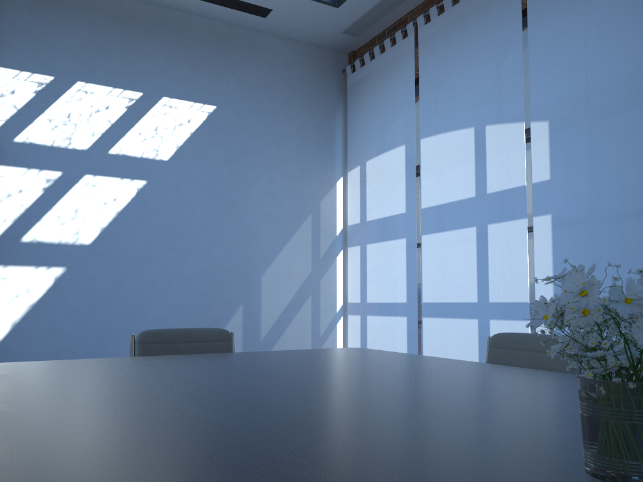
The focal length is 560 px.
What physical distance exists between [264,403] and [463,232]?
363 cm

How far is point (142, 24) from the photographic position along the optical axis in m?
5.40

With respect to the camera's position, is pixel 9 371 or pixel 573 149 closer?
pixel 9 371

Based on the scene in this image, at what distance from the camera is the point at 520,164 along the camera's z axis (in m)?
4.19

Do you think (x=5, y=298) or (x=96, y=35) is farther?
(x=96, y=35)

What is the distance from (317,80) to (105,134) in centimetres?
245

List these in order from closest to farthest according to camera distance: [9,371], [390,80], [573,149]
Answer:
[9,371] < [573,149] < [390,80]

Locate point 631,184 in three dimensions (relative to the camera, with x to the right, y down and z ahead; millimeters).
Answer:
(1910, -487, 3429)

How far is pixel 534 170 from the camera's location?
407 centimetres

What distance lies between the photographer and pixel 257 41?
6.00 meters

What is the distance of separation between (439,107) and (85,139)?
3.23 meters

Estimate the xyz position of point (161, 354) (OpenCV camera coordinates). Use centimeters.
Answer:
(-82, 47, 285)

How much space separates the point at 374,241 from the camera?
19.1 ft

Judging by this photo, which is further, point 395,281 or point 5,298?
point 395,281

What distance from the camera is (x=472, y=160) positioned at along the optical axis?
4620 millimetres

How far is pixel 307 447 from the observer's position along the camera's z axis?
0.94m

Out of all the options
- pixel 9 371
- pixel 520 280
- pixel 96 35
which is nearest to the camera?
pixel 9 371

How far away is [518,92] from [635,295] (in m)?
3.93

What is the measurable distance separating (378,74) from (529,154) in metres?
1.90

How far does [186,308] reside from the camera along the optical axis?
17.8 feet

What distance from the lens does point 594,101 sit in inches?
144

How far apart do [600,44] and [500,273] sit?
1.71 meters

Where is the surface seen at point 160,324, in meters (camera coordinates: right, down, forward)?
(-1.53, 0.59, 5.30)
